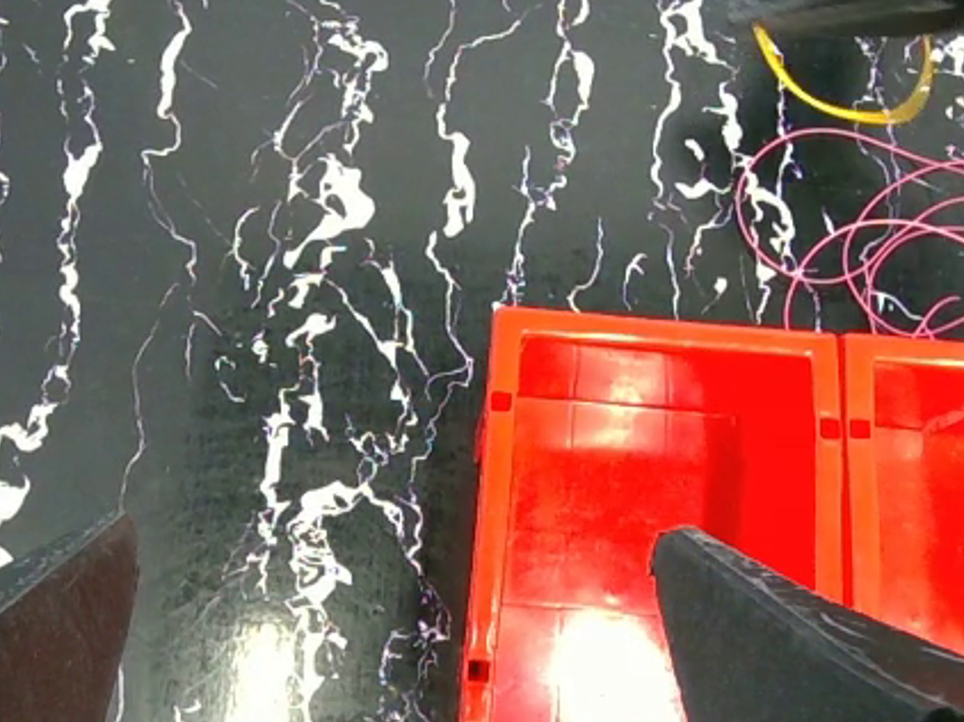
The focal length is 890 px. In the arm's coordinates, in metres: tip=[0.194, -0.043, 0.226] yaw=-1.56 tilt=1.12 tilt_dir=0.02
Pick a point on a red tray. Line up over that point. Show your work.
Red tray: at (633, 430)
Where the gripper would land: (418, 611)
Gap right in the picture ≈ 0.091 m
Gap up in the picture ≈ 0.075 m
Picture right, in the arm's axes = (cos(yaw), sin(yaw)) = (cos(-1.56), sin(-1.56)) = (0.011, -1.000)
Picture up, in the arm's axes = (-sin(yaw), cos(yaw)) = (1.000, 0.011)
Move = gap right × picture right + gap up × picture up = 0.091 × (0.011, -1.000) + 0.075 × (1.000, 0.011) = (0.076, -0.090) m
Target = tip + move = (0.194, -0.043) + (0.076, -0.090) = (0.270, -0.133) m
Distance to move = √(0.076² + (-0.090)²) = 0.118 m
Lined up before moving (within 0.02 m)? 0.118 ≥ 0.02, so no
